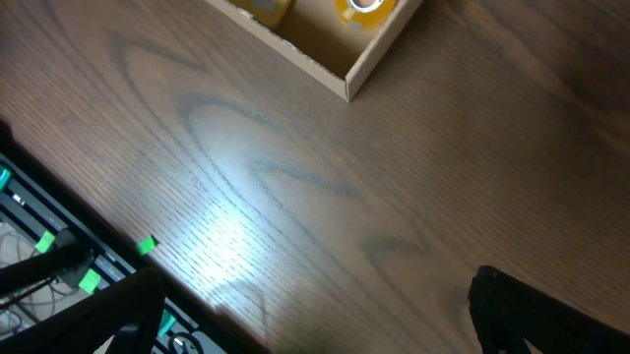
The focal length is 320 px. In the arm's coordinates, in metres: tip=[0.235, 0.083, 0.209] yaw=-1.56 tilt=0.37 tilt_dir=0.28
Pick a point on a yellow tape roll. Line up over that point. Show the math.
Yellow tape roll: pixel (364, 18)
Going straight down, the gripper lands at: (335, 194)
Offset right in the picture ~ 0.024 m
Offset up in the picture ~ 0.160 m
Picture right, in the arm's axes = (cos(yaw), sin(yaw)) = (cos(-1.56), sin(-1.56)) = (0.011, -1.000)
Picture up, in the arm's axes = (-sin(yaw), cos(yaw)) = (1.000, 0.011)
Move = offset right * picture right + offset up * picture up = 0.024 * (0.011, -1.000) + 0.160 * (1.000, 0.011) = (0.160, -0.022) m
Target = tip + move = (0.235, 0.083) + (0.160, -0.022) = (0.395, 0.061) m
Length of the move = sqrt(0.160**2 + (-0.022)**2) = 0.162 m
Lined up before the move (within 0.02 m)? 0.162 >= 0.02, so no
